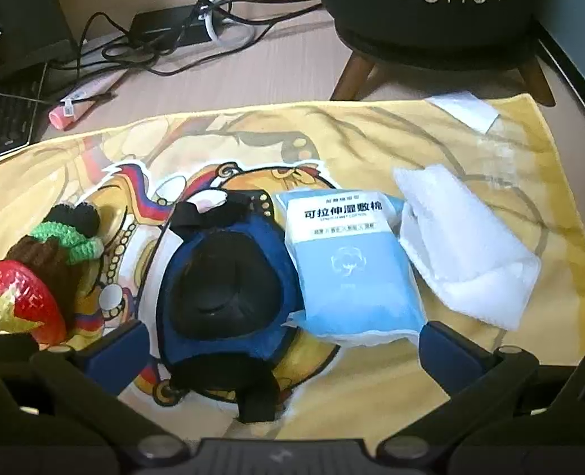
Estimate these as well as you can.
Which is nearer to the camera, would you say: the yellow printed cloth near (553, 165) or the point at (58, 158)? The yellow printed cloth near (553, 165).
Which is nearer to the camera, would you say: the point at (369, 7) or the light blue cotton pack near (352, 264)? The light blue cotton pack near (352, 264).
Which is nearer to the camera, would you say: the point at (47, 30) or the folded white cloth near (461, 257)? The folded white cloth near (461, 257).
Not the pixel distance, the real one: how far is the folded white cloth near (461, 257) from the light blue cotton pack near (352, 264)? 7.3 cm.
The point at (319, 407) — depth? 22.3 cm.
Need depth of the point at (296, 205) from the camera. 25.6 cm.
